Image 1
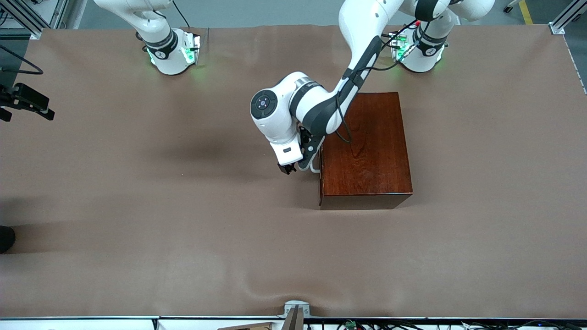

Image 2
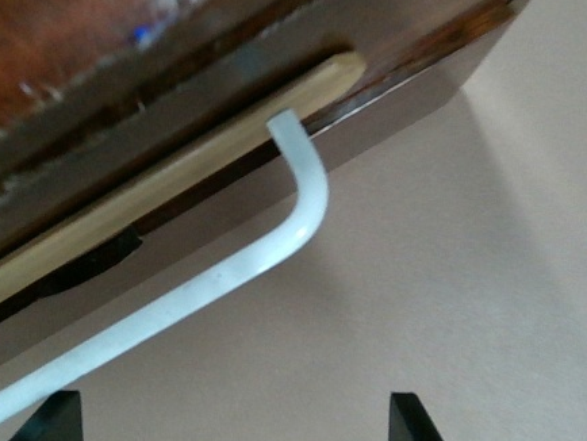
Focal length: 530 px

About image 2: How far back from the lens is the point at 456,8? Around 140 mm
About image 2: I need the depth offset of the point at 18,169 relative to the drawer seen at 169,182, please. Around -44 mm
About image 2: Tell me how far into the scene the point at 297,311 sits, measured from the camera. Around 279 mm
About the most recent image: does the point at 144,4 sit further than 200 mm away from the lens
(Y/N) N
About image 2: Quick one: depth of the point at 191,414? Around 280 mm
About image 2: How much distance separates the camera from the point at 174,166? Around 122 mm
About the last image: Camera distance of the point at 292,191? Around 269 mm
